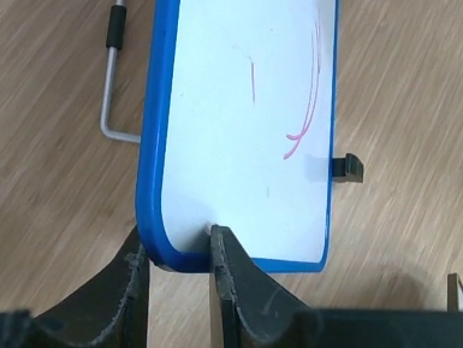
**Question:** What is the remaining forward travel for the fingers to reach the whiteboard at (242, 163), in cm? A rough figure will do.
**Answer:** 4 centimetres

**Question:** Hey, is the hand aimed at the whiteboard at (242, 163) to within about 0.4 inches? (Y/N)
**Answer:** N

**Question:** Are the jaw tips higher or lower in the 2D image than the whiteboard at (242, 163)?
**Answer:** lower

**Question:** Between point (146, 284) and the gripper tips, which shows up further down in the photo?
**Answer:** point (146, 284)

